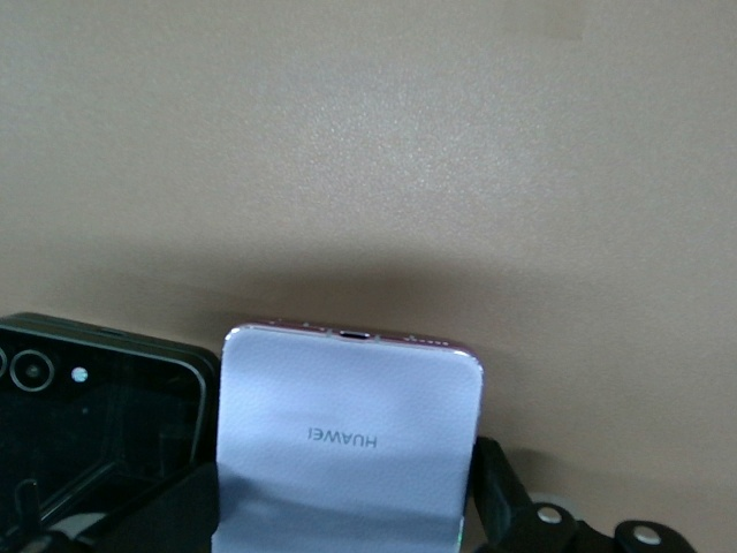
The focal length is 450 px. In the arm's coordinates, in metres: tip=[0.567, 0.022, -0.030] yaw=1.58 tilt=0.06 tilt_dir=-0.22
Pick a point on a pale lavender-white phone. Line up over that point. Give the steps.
Pale lavender-white phone: at (351, 432)
Going straight down, the gripper lands at: (344, 450)
Gap right in the image ≈ 0.005 m
Gap up in the image ≈ 0.025 m
Image right, in the arm's axes = (cos(yaw), sin(yaw)) = (cos(1.58), sin(1.58)) = (-0.009, 1.000)
Image up, in the arm's axes = (-sin(yaw), cos(yaw)) = (-1.000, -0.009)
Move = gap right × image right + gap up × image up = 0.005 × (-0.009, 1.000) + 0.025 × (-1.000, -0.009) = (-0.025, 0.005) m
Target = tip + move = (0.567, 0.022) + (-0.025, 0.005) = (0.542, 0.027) m
Distance to move = √((-0.025)² + 0.005²) = 0.025 m
Already lined up (within 0.02 m)? 0.025 ≥ 0.02, so no
